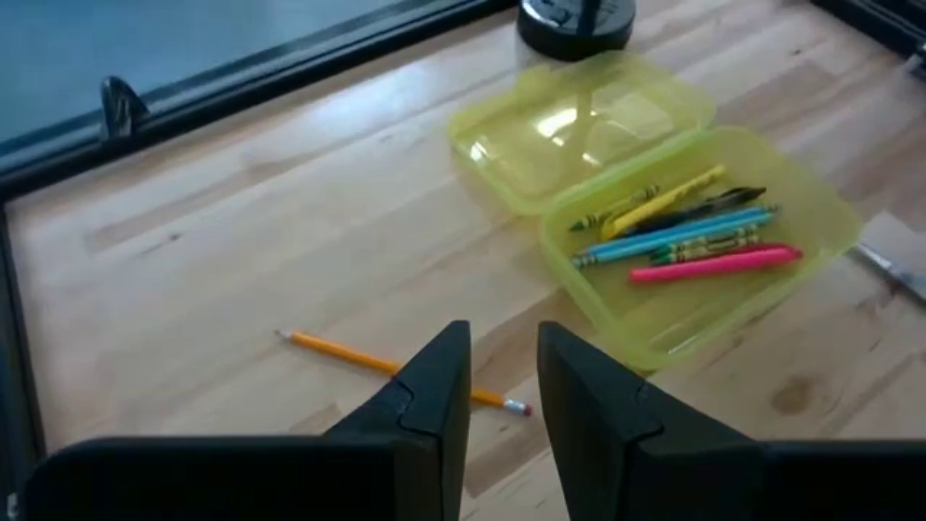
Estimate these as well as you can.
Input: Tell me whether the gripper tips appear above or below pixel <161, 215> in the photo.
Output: The gripper tips appear below pixel <161, 215> in the photo.
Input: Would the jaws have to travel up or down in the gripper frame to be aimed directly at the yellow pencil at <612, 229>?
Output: For pointing at the yellow pencil at <612, 229>, the required vertical shift in the gripper's own frame is down.
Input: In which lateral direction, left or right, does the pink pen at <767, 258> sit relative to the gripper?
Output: Pretty sure it's right.
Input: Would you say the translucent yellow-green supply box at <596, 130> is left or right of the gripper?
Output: Easy: right.
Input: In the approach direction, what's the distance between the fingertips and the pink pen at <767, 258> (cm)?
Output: 24.8 cm ahead.
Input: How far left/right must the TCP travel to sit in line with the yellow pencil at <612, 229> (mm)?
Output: It's 108 mm right.
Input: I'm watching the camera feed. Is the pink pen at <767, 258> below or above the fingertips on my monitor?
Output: In the shot, the pink pen at <767, 258> is above the fingertips.
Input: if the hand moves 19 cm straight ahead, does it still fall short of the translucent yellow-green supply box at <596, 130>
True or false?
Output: True
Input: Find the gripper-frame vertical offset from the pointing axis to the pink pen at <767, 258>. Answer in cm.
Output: The up/down move of the end effector in its own frame that lines it up with the pink pen at <767, 258> is 6.4 cm down.
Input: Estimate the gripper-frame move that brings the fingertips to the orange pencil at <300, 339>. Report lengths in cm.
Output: The TCP reaches the orange pencil at <300, 339> after a tool-frame translation of 13.1 cm left, 11.0 cm down and 20.2 cm forward.
